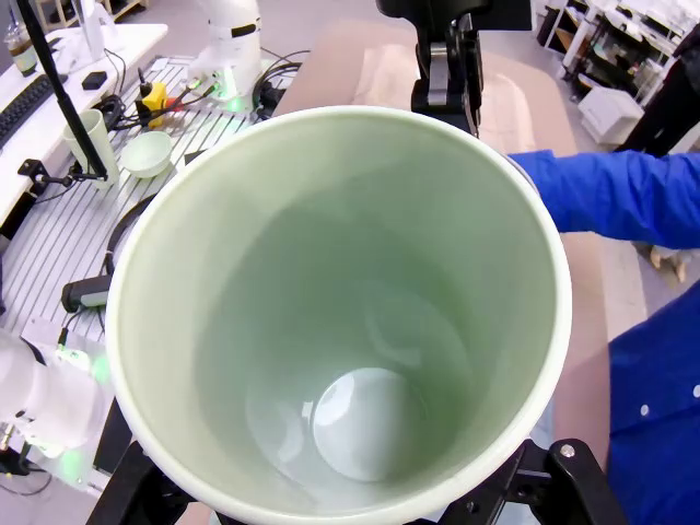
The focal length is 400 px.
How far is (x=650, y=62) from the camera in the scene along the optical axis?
6.707 ft

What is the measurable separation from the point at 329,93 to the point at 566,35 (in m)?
3.049

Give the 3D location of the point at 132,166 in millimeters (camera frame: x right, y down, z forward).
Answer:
(-439, -208, 684)

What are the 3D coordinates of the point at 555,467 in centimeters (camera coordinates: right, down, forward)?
(5.1, 5.0, 8.4)

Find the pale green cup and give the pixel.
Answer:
(340, 307)

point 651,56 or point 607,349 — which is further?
point 651,56

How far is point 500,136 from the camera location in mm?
676

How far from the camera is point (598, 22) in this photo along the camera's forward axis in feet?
6.615

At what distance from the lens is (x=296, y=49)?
7.346 feet

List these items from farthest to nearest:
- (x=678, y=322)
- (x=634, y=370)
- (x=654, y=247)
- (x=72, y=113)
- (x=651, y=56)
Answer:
1. (x=651, y=56)
2. (x=654, y=247)
3. (x=72, y=113)
4. (x=634, y=370)
5. (x=678, y=322)

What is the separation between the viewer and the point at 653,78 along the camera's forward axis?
83.03 inches

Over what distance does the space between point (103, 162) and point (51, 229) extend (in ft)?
0.606

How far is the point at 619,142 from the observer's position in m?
2.175

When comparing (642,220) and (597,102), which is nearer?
(642,220)

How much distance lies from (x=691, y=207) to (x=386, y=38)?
76.5 centimetres

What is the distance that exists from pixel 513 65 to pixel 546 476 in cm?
102.9

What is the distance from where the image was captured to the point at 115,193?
0.707 metres

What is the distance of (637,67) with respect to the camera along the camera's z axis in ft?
6.728
